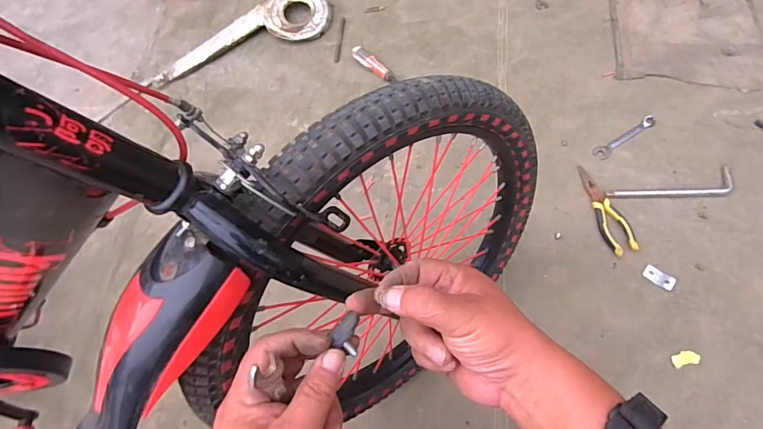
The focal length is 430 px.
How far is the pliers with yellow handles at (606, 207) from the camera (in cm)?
82.4
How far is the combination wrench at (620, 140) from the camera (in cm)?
90.1
